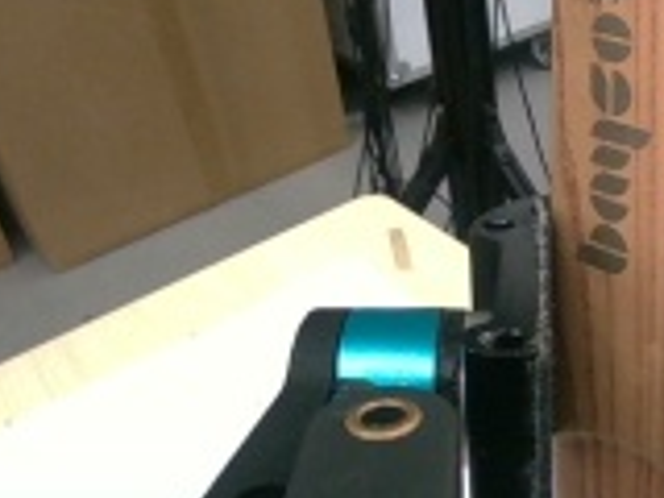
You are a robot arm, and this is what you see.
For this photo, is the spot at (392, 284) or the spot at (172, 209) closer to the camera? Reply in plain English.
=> Pretty sure it's the spot at (392, 284).
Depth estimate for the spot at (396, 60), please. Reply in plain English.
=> It's 2.18 meters away.
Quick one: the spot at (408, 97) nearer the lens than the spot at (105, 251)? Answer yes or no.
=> no
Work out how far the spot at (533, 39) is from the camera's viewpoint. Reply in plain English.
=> The depth is 2.46 meters.
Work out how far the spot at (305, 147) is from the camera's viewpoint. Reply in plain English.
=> Roughly 2.25 meters from the viewpoint.
